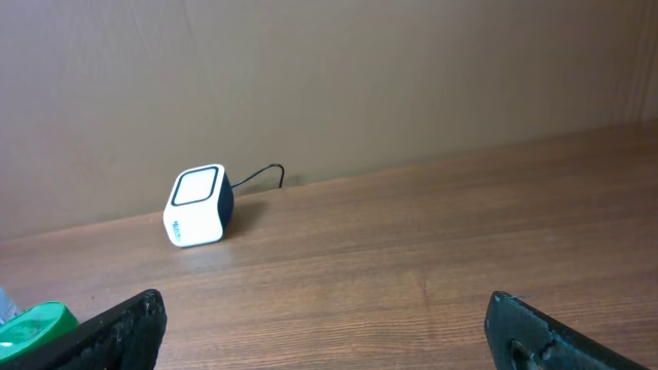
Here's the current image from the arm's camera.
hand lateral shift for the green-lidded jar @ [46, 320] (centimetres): left by 24.9
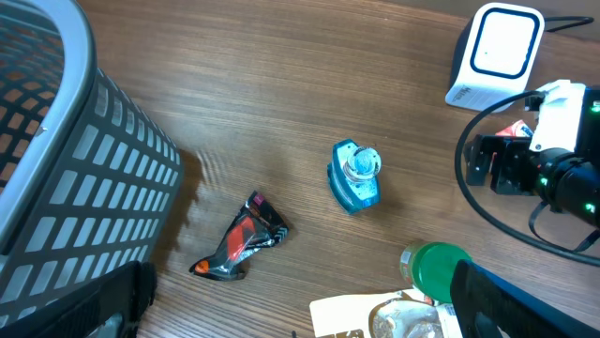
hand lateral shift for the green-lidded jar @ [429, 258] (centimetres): right by 14.7
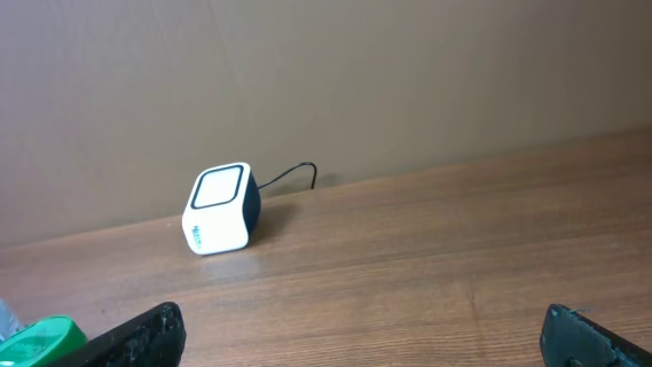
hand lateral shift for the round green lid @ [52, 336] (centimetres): left by 24.9
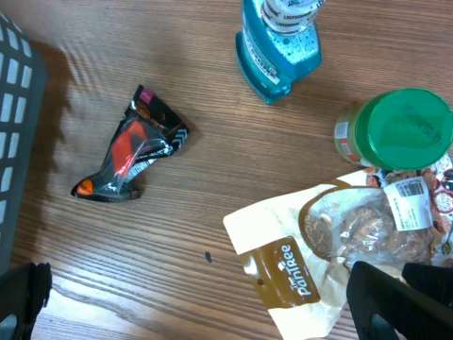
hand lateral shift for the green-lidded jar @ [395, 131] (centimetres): right by 15.8
